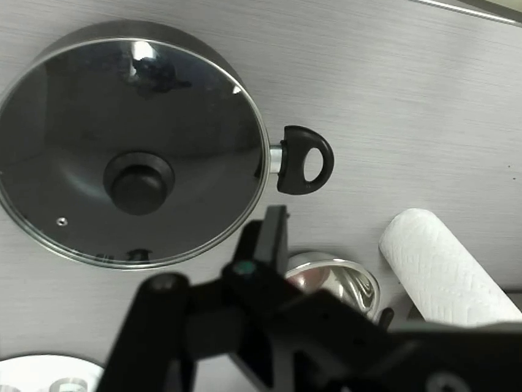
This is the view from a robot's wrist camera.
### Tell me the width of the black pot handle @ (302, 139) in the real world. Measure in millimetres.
about 55 millimetres

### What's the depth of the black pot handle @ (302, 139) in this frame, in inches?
about 18.4 inches

